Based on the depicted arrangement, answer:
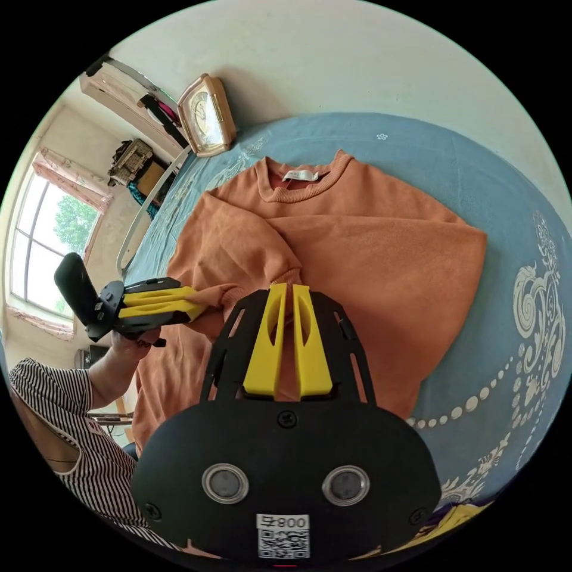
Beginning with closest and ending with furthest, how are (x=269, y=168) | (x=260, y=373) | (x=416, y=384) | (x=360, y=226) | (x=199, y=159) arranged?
(x=260, y=373), (x=416, y=384), (x=360, y=226), (x=269, y=168), (x=199, y=159)

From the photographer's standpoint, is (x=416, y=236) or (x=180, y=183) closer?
(x=416, y=236)

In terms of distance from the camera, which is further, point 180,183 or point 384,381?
point 180,183

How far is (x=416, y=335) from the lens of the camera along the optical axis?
134 mm

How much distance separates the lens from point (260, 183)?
289 mm

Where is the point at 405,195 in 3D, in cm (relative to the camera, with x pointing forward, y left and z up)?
(17.0, -15.8, 12.9)

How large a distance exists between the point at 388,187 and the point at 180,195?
0.810m

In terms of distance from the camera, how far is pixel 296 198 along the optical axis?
247 millimetres

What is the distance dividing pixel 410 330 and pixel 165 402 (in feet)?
1.619

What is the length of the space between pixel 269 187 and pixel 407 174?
0.245 meters

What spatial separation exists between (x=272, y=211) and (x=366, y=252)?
0.165 m

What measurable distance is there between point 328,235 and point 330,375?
7.04 inches

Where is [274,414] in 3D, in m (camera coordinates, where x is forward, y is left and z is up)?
(0.046, 0.005, -0.041)

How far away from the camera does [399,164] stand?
7.64 inches

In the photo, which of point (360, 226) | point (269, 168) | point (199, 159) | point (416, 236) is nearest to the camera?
point (416, 236)

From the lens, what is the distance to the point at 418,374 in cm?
12.3

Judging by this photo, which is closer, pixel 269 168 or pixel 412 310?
pixel 412 310

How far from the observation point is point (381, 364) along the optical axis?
144mm

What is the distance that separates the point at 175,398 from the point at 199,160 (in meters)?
1.019

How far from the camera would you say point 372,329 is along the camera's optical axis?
0.158 metres

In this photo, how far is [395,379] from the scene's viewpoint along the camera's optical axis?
5.18 inches

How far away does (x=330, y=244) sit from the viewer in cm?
20.2

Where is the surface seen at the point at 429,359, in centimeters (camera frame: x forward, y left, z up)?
(12.2, -14.2, -6.8)
